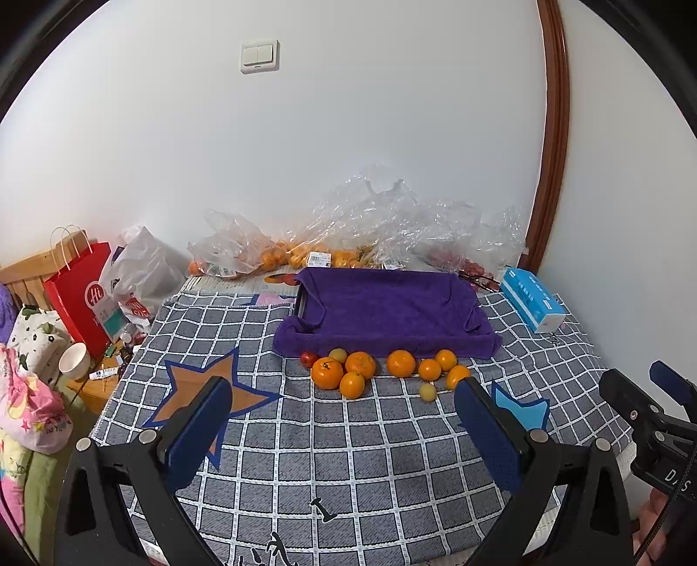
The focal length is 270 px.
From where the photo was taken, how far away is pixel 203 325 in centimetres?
43.5

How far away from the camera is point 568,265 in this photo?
1.796 ft

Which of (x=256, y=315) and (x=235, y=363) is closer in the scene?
(x=235, y=363)

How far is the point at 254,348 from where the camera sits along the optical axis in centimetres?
39.4

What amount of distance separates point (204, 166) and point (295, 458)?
64.2 cm

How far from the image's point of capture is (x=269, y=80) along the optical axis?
0.429 m

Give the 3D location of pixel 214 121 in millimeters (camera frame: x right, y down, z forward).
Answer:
(-304, -426, 468)

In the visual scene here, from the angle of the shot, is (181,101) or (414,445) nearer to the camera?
(414,445)

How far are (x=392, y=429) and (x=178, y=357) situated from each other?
1.096 ft

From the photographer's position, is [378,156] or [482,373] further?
[378,156]

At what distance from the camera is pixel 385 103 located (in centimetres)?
48.0

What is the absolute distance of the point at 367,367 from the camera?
1.146 feet

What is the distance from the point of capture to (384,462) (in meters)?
0.256

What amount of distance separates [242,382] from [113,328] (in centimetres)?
60.0

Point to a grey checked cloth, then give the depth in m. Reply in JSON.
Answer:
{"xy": [349, 453], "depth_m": 0.263}

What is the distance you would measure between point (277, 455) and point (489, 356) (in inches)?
13.80

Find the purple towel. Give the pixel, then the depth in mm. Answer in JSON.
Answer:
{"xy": [388, 311], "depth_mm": 483}

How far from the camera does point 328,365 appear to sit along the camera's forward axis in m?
0.336

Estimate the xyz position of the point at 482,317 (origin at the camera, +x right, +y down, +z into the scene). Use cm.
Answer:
(24.6, 2.7, 43.0)
